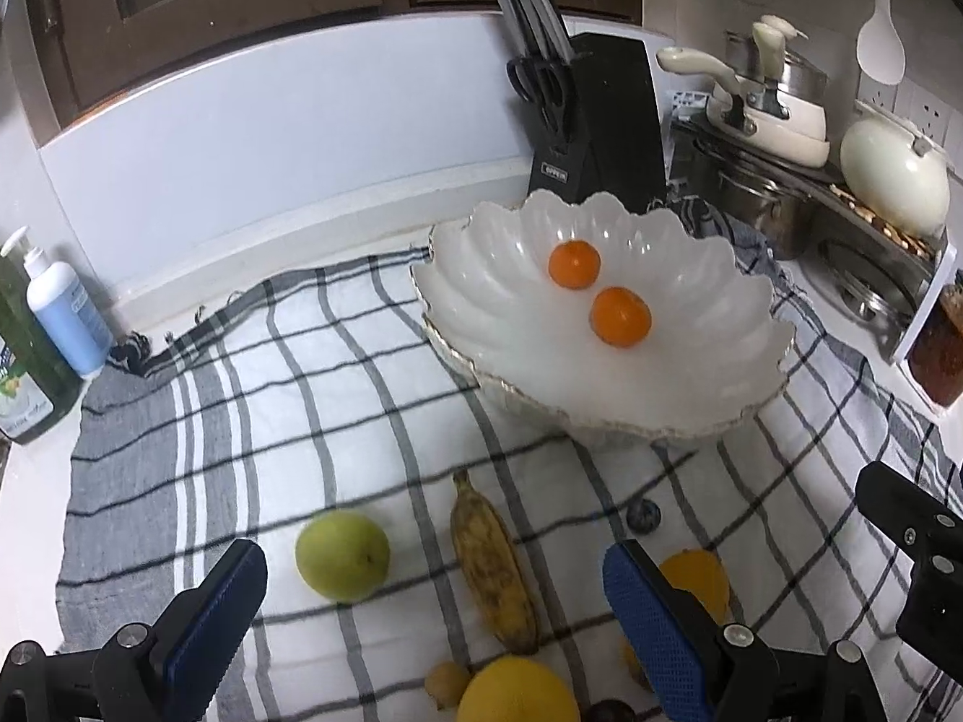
**Question:** Find which of the yellow lemon at pixel (517,718) and the black knife block at pixel (613,150) lies farther from the camera.
a: the black knife block
b: the yellow lemon
**Answer:** a: the black knife block

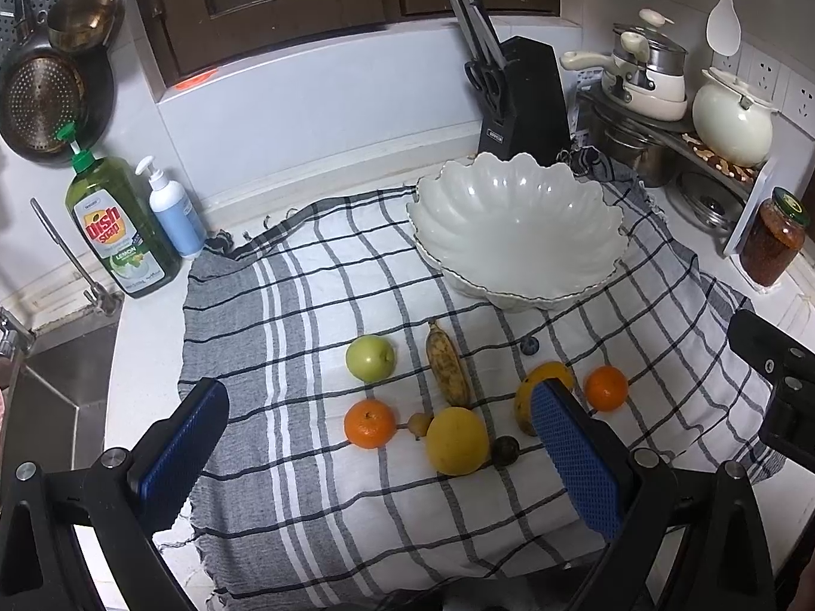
**Question:** Find which of the green apple at pixel (371,359) and the lemon at pixel (458,443) lies farther from the camera.
a: the green apple
b: the lemon
**Answer:** a: the green apple

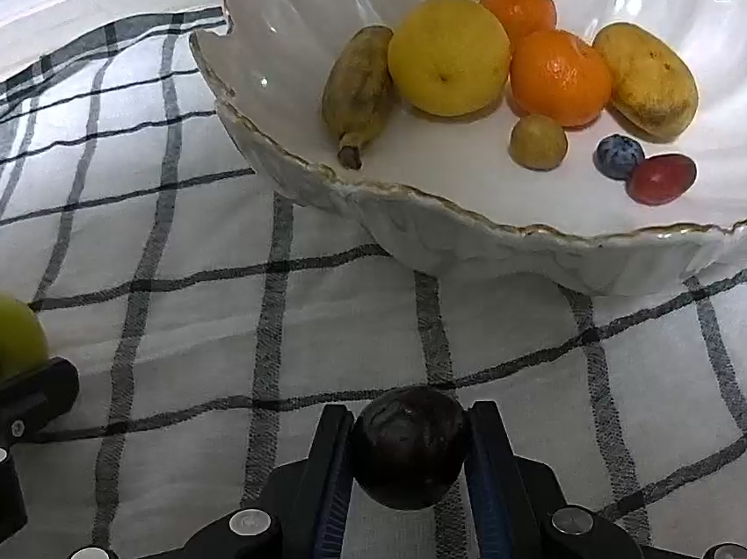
**Question:** Find which of the small dark round fruit at pixel (411,435) and the yellow fruit at pixel (451,52) lies farther from the camera.
a: the small dark round fruit
b: the yellow fruit
**Answer:** b: the yellow fruit

